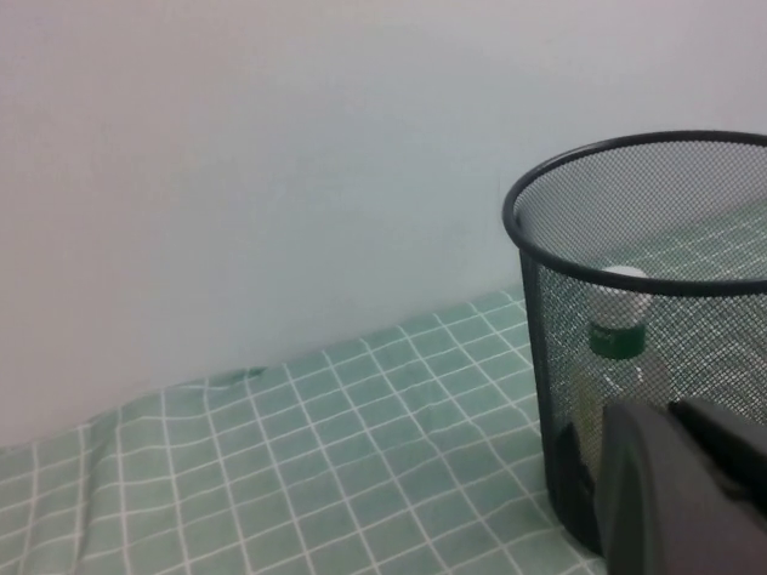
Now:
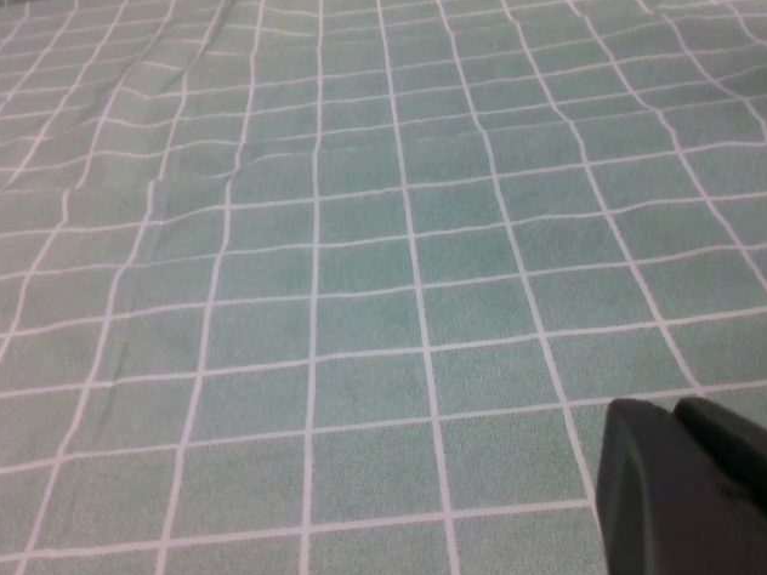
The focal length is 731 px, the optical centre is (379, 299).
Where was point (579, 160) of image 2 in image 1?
out of view
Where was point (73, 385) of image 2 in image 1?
out of view
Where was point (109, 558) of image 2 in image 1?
out of view
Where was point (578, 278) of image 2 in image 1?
out of view
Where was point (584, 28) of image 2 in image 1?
[385, 465]
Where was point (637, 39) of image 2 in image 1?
[425, 475]
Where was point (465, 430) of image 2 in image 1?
out of view
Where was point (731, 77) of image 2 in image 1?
[494, 513]
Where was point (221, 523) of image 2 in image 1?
out of view
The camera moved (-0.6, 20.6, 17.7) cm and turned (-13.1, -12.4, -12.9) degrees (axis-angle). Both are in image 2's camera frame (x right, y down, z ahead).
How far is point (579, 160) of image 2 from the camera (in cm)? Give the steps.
Same point in image 1: out of view, so can't triangulate
Estimated depth ≈ 39.5 cm
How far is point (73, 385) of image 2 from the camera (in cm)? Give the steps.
Same point in image 1: out of view, so can't triangulate
Estimated depth ≈ 31.7 cm
